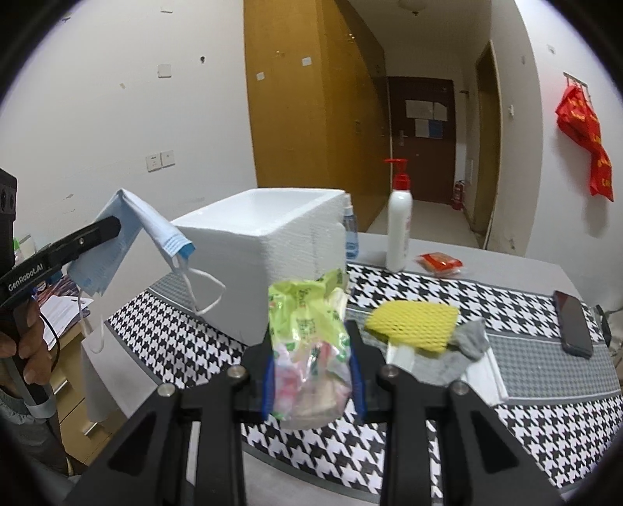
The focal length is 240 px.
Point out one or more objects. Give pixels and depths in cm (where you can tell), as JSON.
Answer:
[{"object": "small blue spray bottle", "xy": [350, 234]}, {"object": "white pump bottle", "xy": [399, 230], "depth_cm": 37.8}, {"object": "red packet", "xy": [440, 263], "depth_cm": 39.2}, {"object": "mask", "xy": [128, 234], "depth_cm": 16.2}, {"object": "crinkly green-and-clear plastic packet", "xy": [307, 343]}, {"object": "yellow mesh sponge", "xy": [412, 323]}]

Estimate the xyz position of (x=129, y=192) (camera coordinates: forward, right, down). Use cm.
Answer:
(14.6, -15.0, -5.9)

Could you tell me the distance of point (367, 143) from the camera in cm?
213.7

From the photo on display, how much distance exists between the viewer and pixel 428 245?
1.654 feet

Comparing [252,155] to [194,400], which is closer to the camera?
[194,400]

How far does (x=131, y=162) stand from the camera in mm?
815

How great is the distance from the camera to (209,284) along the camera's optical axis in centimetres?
26.4

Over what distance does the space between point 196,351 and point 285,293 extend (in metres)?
0.248

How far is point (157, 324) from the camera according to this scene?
0.335 metres

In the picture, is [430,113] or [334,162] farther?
[430,113]

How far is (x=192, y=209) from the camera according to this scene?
1.233 metres

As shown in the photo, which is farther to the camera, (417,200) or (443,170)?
(417,200)

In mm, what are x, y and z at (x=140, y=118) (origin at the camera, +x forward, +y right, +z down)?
(773, -841, -715)

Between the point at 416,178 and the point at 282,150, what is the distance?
2741mm

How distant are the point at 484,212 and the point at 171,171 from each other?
9.702ft

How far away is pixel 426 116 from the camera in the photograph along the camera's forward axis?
2.801 metres

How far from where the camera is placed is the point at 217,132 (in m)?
1.246

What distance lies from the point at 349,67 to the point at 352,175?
0.965 metres
